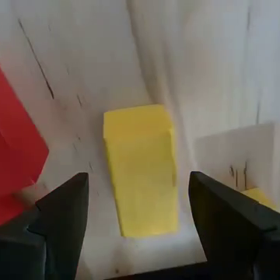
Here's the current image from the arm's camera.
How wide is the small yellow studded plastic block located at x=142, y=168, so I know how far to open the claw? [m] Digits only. 0.029
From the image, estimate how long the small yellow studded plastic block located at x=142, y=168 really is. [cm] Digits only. 6.5
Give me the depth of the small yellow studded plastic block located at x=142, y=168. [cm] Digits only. 11.0
